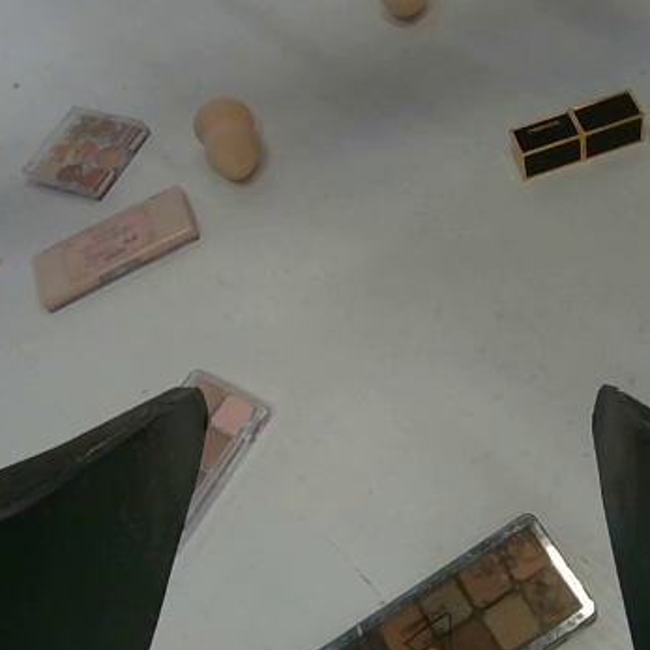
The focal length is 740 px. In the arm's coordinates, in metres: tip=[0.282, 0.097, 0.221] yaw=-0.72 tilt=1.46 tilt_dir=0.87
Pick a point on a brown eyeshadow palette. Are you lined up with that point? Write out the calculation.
Brown eyeshadow palette: pixel (441, 639)
Spot straight below the gripper: (498, 609)
Gap right in the picture ≈ -0.026 m
Gap up in the picture ≈ -0.012 m
Picture right, in the arm's axes = (cos(yaw), sin(yaw)) = (cos(-0.72), sin(-0.72)) = (0.752, -0.659)
Picture up, in the arm's axes = (-sin(yaw), cos(yaw)) = (0.659, 0.752)
Move = gap right × picture right + gap up × picture up = -0.026 × (0.752, -0.659) + (-0.012) × (0.659, 0.752) = (-0.027, 0.008) m
New position = tip + move = (0.282, 0.097) + (-0.027, 0.008) = (0.255, 0.105) m
Length of the move = √((-0.027)² + 0.008²) = 0.028 m
Lined up (within 0.02 m)? 0.028 ≥ 0.02, so no
